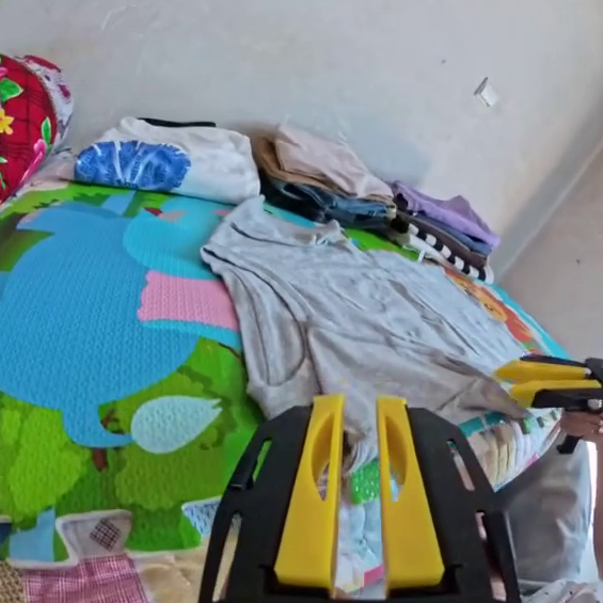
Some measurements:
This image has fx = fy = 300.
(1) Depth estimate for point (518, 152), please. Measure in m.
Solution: 1.278 m
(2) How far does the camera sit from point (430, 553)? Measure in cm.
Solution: 4.6 cm
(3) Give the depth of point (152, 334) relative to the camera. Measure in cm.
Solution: 27.0 cm
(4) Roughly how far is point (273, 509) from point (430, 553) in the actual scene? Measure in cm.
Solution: 4.1 cm
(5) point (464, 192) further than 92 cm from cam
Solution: Yep
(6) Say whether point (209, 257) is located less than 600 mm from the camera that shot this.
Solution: Yep
